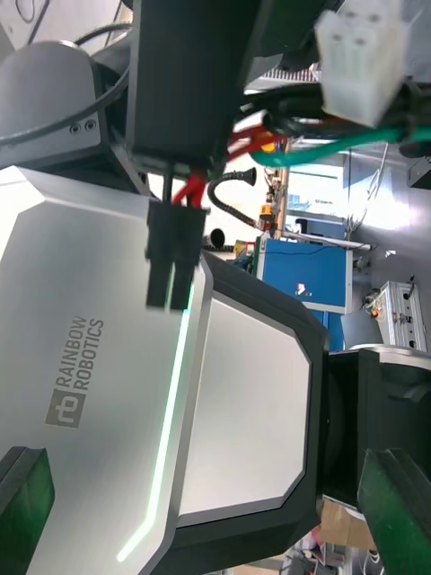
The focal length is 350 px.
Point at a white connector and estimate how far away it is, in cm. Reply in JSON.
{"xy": [363, 57], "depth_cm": 6.2}
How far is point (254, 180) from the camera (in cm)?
305.2
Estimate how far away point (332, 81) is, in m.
0.069
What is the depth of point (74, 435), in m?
0.180
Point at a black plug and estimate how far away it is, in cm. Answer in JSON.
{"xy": [174, 238], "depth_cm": 8.1}
